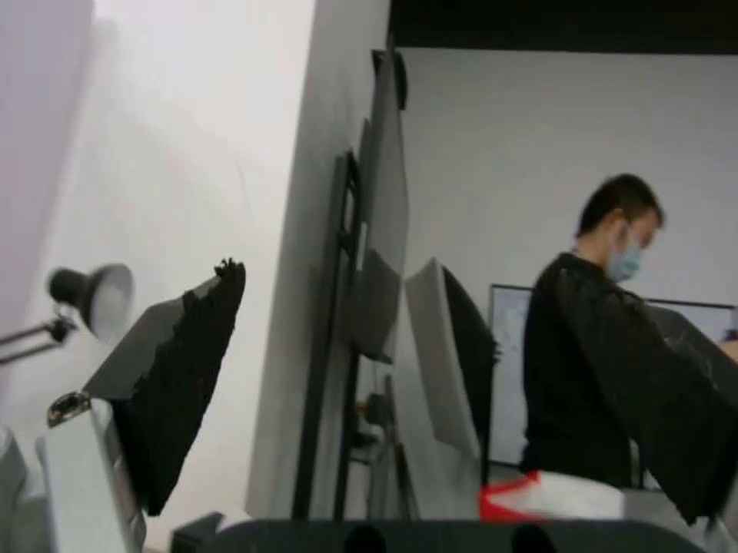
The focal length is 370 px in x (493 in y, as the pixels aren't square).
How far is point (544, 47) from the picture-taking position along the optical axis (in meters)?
3.340

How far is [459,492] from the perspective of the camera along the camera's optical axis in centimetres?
287.1

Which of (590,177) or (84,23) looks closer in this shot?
(84,23)

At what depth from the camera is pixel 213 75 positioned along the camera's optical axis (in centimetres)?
104.7

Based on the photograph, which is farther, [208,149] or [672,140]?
[672,140]

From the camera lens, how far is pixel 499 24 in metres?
3.436

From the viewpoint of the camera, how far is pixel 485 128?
3.366 metres

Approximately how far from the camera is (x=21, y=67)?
38.26 inches

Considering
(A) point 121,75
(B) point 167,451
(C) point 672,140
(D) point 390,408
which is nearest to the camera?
(B) point 167,451

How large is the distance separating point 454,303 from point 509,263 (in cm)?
162.2

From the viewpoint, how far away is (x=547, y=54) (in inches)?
133.04

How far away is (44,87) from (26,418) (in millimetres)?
671

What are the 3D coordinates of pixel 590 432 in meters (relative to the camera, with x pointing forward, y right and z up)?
(1.123, 0.668, -0.357)

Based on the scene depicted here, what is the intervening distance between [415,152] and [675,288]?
2.234 metres

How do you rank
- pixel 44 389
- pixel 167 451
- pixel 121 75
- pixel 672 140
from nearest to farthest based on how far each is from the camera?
pixel 167 451 → pixel 44 389 → pixel 121 75 → pixel 672 140

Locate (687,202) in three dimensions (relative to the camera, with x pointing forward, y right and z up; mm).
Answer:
(2952, 2544, 444)

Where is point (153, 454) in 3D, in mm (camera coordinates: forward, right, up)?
(77, -45, -28)

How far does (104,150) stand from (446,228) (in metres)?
2.642

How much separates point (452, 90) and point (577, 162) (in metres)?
1.202

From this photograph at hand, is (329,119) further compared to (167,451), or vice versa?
(329,119)

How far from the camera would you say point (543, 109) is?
10.814 feet

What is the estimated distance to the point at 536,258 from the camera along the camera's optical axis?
3.097 m

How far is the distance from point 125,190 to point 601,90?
3.638 m
